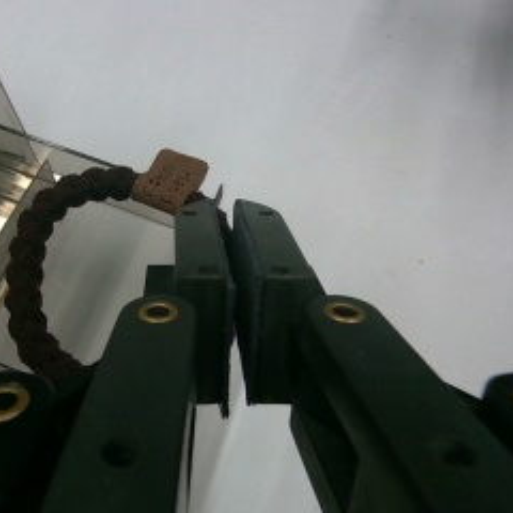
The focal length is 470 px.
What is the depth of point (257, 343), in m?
0.083
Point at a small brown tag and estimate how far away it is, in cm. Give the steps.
Position in the image: (169, 178)
Edge pixels: (156, 207), (183, 154)
Span in the image = √((183 − 156)² + (207 − 154)²) = 59 px
Actual span ≈ 1.4 cm
Depth = focal length × actual span ÷ span in the image = 470 × 1.4 ÷ 59 = 11.2 cm
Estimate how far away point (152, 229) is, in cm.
21.7
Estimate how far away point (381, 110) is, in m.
0.247
